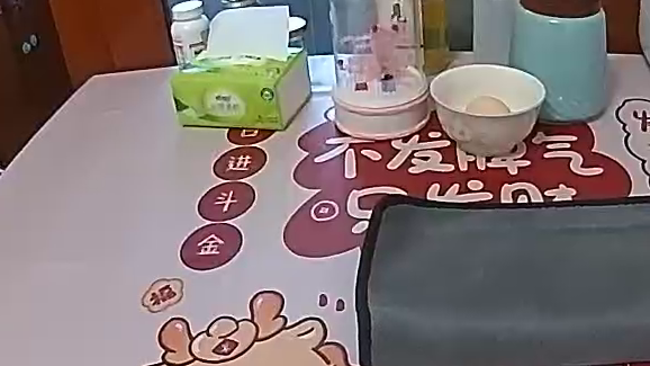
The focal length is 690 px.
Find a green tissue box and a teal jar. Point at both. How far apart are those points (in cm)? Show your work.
Green tissue box: pixel (237, 88), depth ≈ 71.6 cm
Teal jar: pixel (562, 47), depth ≈ 66.6 cm
Difference in the image plane ≈ 34.2 cm
Depth difference = 71.6 - 66.6 = 5.0 cm
Straight-line distance = √(difference in the image plane² + depth difference²) = √(34.2² + 5.0²) = 34.6 cm
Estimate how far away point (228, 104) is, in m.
0.73
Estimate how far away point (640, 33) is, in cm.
80.3
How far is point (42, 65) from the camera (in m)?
1.95
